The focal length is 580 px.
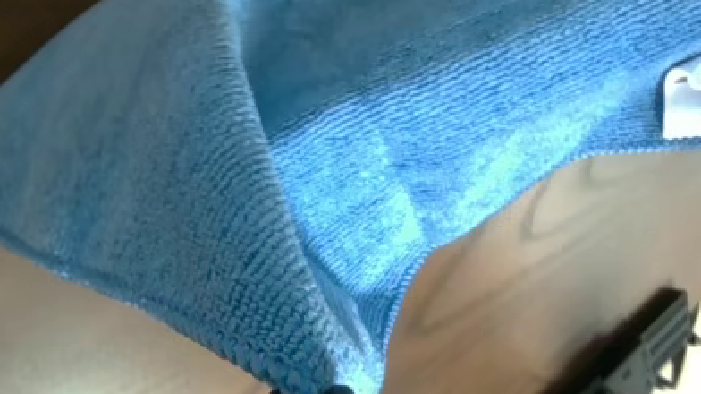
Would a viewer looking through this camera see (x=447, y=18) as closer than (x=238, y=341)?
No

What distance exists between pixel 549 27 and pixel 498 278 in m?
0.345

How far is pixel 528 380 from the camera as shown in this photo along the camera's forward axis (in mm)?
539

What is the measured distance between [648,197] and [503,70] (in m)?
0.527

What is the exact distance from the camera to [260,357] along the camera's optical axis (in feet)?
0.301

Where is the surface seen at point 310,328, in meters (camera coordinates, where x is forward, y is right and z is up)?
(0.094, -0.007, -0.021)

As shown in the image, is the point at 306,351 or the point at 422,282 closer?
the point at 306,351

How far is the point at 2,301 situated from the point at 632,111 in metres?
0.283

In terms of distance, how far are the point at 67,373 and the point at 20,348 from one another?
28 millimetres

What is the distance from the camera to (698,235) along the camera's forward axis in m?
0.709

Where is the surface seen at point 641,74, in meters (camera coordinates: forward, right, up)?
(0.194, 0.093, 0.039)

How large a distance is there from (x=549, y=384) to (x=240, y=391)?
1.092ft

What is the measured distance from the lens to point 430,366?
0.457m

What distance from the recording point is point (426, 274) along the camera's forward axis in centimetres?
44.2

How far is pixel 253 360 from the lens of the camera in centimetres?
9.2

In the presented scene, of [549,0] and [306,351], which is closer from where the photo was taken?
[306,351]

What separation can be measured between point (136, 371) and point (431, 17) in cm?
24.7

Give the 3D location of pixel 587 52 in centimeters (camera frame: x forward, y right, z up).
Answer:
(18.2, 7.1, 4.4)

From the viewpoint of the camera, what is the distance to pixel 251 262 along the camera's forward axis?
10.2 centimetres

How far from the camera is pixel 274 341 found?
0.093m

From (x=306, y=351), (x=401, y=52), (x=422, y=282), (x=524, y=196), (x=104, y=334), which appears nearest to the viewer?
(x=306, y=351)

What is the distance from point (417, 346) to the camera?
0.446 metres

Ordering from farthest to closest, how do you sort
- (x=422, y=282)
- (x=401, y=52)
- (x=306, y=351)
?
(x=422, y=282)
(x=401, y=52)
(x=306, y=351)
